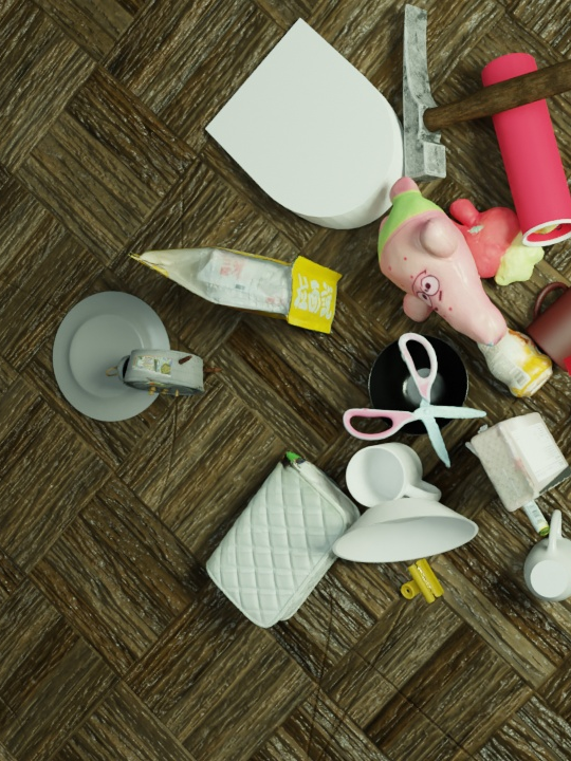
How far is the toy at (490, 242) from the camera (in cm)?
119.3
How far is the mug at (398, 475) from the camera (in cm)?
119.3
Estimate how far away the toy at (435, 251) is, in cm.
115.5
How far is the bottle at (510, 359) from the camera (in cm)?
117.7
